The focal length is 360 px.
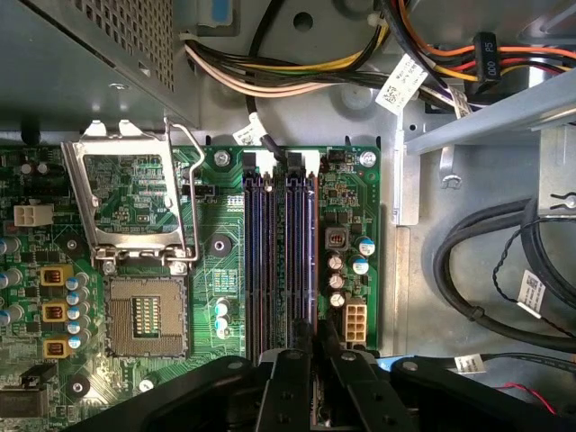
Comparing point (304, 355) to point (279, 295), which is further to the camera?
point (279, 295)

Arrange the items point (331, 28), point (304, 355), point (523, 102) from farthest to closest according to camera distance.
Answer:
point (331, 28) > point (304, 355) > point (523, 102)

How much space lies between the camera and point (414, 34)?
13.8 cm

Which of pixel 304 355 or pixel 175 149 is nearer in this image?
pixel 304 355

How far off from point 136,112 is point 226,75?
4.7 centimetres

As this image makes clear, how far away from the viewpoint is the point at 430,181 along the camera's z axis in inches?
7.53

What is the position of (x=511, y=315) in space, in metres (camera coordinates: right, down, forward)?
(0.121, 0.052, 0.192)

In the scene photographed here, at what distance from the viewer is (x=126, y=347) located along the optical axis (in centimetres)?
18.1

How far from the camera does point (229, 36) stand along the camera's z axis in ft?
0.592

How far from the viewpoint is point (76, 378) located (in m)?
0.183

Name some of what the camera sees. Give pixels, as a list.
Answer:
- black cables (444, 265)

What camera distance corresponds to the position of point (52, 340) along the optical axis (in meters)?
0.174

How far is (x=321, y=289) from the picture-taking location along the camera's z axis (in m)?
0.174

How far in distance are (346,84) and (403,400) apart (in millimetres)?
147

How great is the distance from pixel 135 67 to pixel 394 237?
5.62 inches

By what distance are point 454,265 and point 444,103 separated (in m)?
0.087

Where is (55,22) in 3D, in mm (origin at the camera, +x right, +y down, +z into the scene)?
(-47, -40, 70)

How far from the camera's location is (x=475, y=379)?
196 millimetres
